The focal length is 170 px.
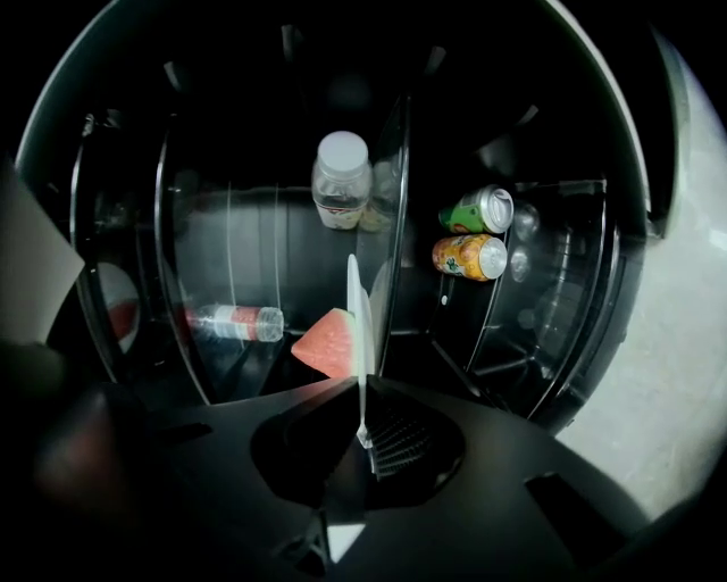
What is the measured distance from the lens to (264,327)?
27.0 cm

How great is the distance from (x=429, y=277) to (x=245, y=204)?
36.9 cm

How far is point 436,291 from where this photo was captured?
0.337 meters

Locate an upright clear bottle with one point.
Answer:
(341, 180)

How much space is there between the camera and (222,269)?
0.273 metres

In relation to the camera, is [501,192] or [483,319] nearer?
[501,192]

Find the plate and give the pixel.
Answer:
[354,307]

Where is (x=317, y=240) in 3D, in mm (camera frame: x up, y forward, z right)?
(89, 282, -82)

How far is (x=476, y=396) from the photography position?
21.2cm

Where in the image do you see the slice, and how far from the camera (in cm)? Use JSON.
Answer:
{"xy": [326, 343], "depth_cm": 15.3}

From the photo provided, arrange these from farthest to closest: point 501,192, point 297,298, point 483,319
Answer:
point 297,298 → point 483,319 → point 501,192

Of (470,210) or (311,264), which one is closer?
(470,210)

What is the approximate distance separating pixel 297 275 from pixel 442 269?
251mm

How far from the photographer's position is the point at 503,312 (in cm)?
22.5

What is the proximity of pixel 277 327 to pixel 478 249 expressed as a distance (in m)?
0.332

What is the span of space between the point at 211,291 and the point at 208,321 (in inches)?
2.46

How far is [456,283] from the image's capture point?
1.006 feet

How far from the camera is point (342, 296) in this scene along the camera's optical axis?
31.3cm

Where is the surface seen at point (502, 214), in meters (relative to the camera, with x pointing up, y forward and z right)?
(0.099, 0.172, 0.174)

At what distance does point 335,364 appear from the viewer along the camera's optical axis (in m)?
0.145
